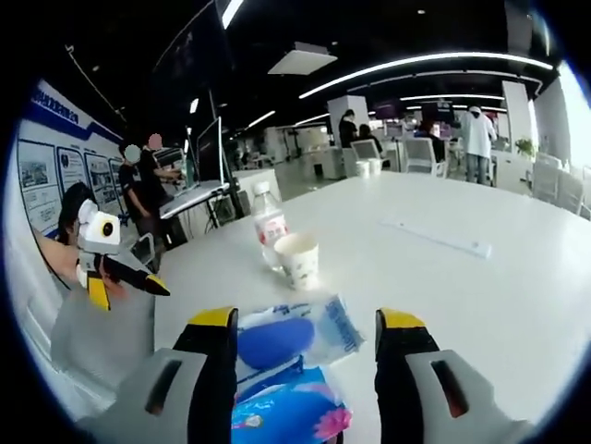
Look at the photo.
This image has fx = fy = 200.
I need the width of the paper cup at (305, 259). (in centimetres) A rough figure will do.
Close to 6 centimetres.
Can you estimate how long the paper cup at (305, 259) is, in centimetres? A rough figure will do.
My estimate is 9 centimetres.
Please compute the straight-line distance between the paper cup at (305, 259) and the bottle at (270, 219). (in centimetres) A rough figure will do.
They're about 10 centimetres apart.
